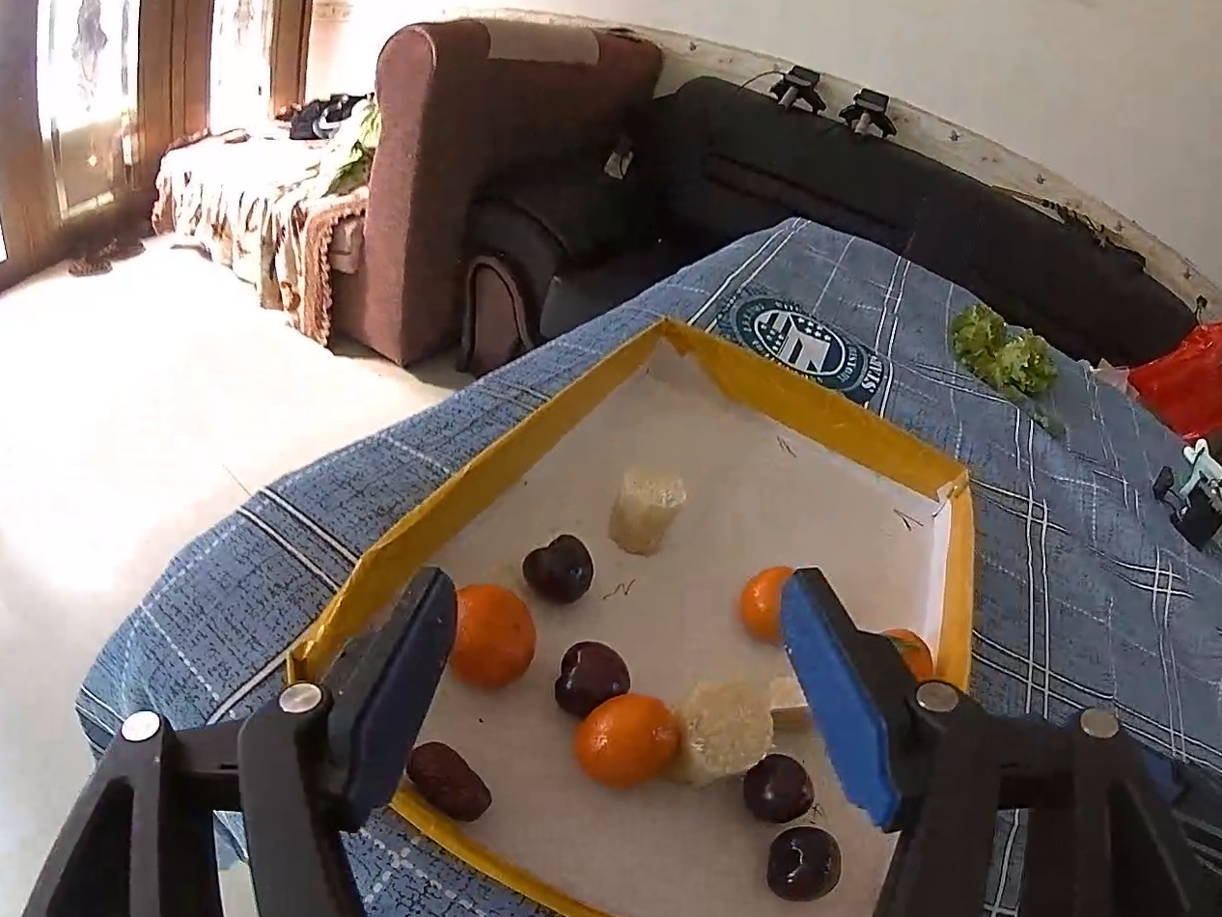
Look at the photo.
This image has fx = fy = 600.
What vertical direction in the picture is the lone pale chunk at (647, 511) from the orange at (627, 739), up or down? Up
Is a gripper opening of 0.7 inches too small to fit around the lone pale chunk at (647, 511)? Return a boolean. True
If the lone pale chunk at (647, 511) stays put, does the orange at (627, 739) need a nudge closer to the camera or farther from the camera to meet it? Farther
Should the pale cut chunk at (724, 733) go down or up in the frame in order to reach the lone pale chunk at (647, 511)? Up
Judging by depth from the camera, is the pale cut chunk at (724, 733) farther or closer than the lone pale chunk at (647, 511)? Closer
